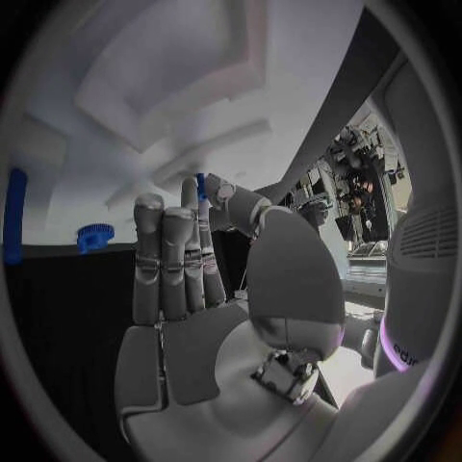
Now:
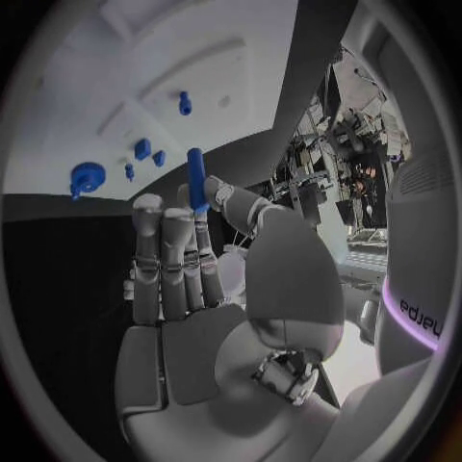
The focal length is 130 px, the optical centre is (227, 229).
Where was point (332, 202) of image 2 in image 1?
[332, 221]
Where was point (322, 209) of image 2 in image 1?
[322, 229]
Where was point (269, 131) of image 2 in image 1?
[278, 183]
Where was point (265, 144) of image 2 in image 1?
[271, 191]
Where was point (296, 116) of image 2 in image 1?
[305, 169]
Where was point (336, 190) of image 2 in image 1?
[335, 207]
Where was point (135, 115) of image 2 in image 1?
[146, 189]
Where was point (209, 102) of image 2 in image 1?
[224, 174]
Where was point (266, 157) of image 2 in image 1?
[271, 198]
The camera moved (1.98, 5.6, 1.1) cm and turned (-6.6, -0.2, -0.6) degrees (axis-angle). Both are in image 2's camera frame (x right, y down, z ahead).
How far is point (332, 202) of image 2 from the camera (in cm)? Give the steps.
In image 1: (332, 221)
Lens distortion: too large to triangulate
Depth by eye ≈ 242.9 cm
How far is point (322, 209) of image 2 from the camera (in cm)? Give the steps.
In image 1: (322, 229)
Lens distortion: too large to triangulate
Depth by eye ≈ 252.5 cm
